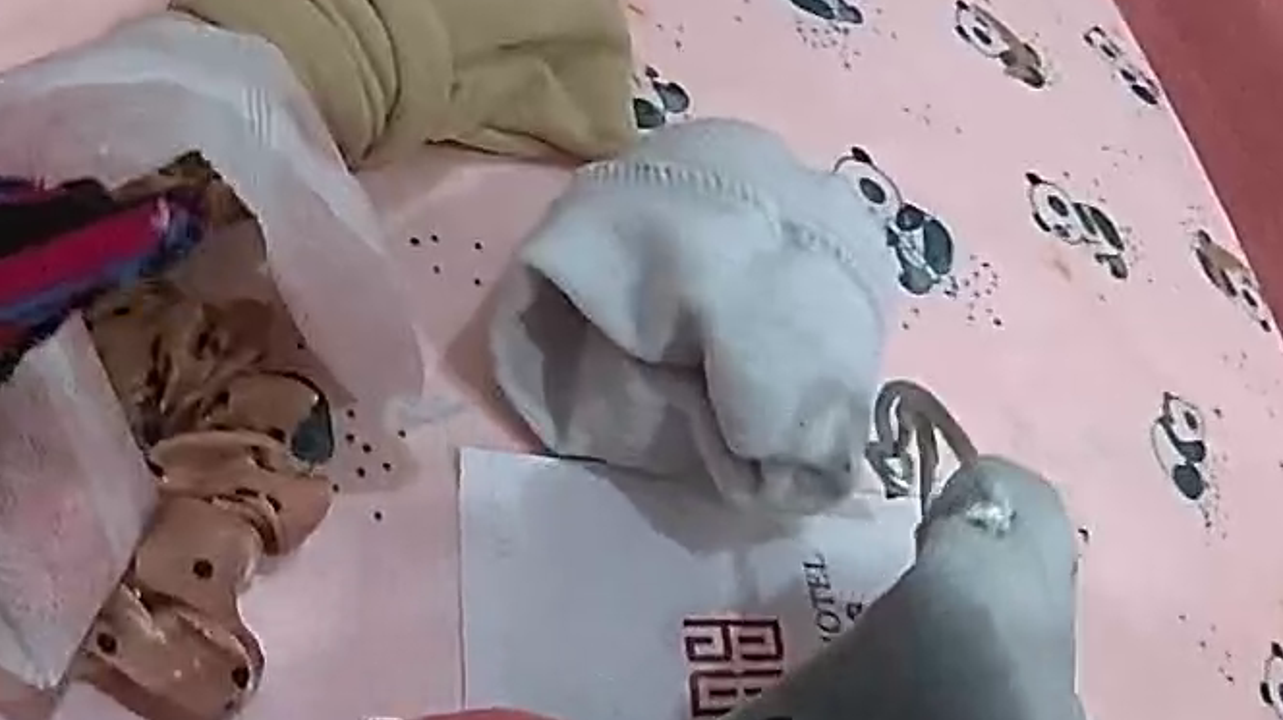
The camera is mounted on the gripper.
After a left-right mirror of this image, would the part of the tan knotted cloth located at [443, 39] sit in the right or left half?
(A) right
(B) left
(A)

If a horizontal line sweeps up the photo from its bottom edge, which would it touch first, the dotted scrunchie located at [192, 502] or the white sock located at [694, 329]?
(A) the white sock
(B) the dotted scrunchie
(B)

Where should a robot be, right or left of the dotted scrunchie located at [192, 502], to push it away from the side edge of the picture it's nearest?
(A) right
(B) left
(B)

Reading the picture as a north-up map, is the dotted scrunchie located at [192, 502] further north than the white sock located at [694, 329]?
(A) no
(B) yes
(A)

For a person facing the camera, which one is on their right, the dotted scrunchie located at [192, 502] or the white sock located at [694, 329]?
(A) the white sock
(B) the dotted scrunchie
(B)

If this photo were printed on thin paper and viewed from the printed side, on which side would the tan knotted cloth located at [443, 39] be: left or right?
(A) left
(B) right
(A)

